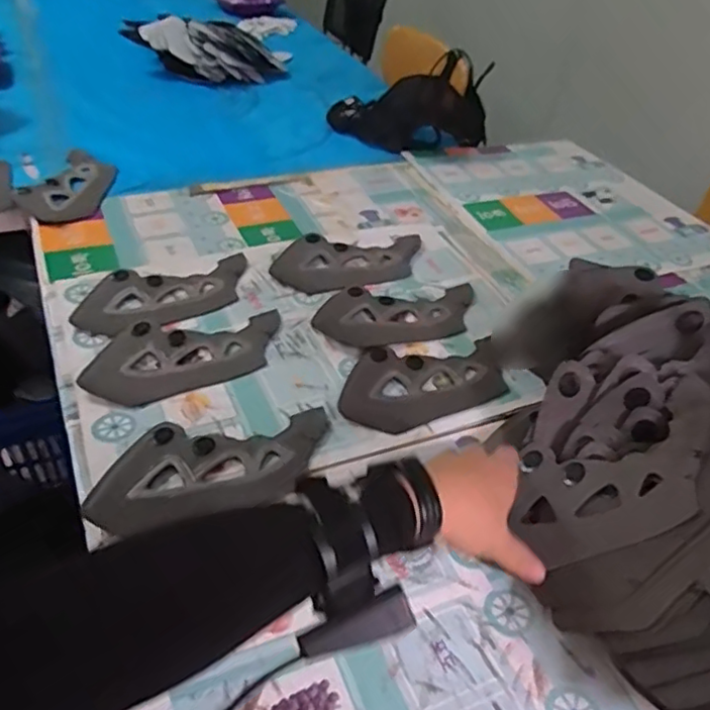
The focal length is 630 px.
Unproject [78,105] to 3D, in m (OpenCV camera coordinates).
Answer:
(-0.527, -0.475, 1.235)

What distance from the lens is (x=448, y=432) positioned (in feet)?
2.129

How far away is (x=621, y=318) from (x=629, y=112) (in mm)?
1801

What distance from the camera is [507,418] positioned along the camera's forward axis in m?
0.667

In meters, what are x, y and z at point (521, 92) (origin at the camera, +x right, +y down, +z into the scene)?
(0.571, -0.897, 2.179)

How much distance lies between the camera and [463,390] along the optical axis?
0.706 m

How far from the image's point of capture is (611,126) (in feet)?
7.030

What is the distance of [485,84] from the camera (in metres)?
2.186

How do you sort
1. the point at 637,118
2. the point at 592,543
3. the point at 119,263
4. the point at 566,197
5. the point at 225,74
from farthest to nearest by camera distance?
the point at 637,118, the point at 225,74, the point at 566,197, the point at 119,263, the point at 592,543

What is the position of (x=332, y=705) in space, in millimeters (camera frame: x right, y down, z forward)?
(-16, 249, 445)

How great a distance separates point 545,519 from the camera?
1.799ft

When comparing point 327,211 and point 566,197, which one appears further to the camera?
point 566,197

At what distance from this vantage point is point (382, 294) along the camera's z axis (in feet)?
2.738

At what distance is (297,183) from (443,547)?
2.389 feet

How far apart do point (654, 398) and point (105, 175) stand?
2.910 feet

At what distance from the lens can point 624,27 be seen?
79.15 inches

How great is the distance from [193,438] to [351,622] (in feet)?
0.966

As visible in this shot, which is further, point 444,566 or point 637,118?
point 637,118

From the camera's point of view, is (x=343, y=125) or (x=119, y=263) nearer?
(x=119, y=263)

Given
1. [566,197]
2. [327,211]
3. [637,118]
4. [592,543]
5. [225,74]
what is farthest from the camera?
[637,118]

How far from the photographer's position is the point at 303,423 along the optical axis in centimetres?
64.5

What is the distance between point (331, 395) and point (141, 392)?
7.76 inches

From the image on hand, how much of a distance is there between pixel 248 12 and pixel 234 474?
1818 millimetres
